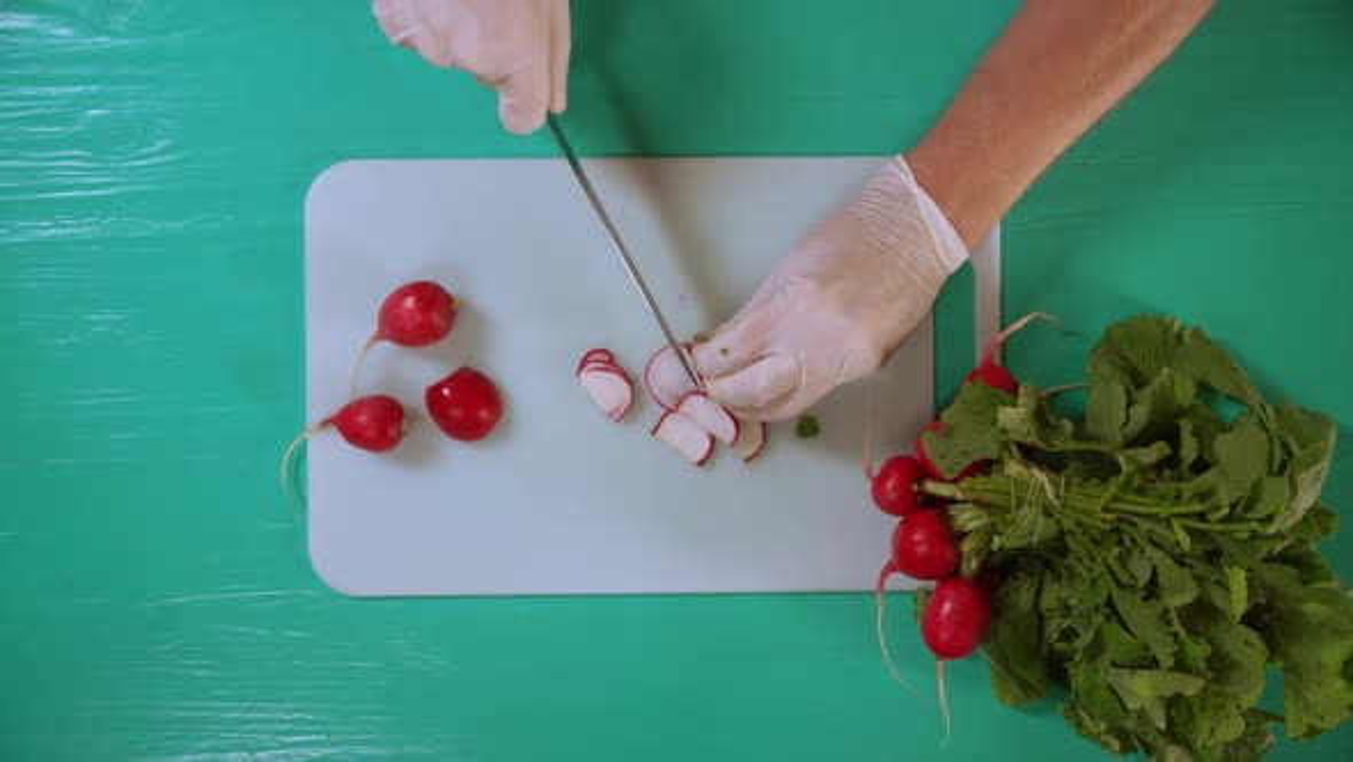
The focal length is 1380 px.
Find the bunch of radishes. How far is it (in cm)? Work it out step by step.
Pixel: (936, 538)
Opposite edges: (945, 721), (1010, 327)
Size in the image = sqrt((1010 - 945)**2 + (721 - 327)**2) = 399 px
Real size ~ 21.7 cm
Depth = focal length * real size / size in the image = 1380 * 21.7 / 399 = 75.1 cm
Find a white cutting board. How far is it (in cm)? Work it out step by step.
Pixel: (553, 432)
Opposite edges: (313, 329), (904, 446)
Size in the image = sqrt((904 - 313)**2 + (446 - 329)**2) = 602 px
Real size ~ 35.0 cm
Depth = focal length * real size / size in the image = 1380 * 35.0 / 602 = 80.2 cm
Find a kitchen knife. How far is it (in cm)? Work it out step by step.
Pixel: (622, 249)
Opposite edges: (549, 115), (698, 386)
Size in the image = sqrt((698 - 549)**2 + (386 - 115)**2) = 309 px
Real size ~ 17.3 cm
Depth = focal length * real size / size in the image = 1380 * 17.3 / 309 = 77.3 cm
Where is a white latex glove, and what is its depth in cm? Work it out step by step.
Pixel: (833, 301)
Opposite edges: (721, 402), (939, 207)
Size in the image = sqrt((939 - 721)**2 + (402 - 207)**2) = 292 px
Real size ~ 15.9 cm
Depth = focal length * real size / size in the image = 1380 * 15.9 / 292 = 75.1 cm
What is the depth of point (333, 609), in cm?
81.0
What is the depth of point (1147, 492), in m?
0.717
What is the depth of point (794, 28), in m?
0.800
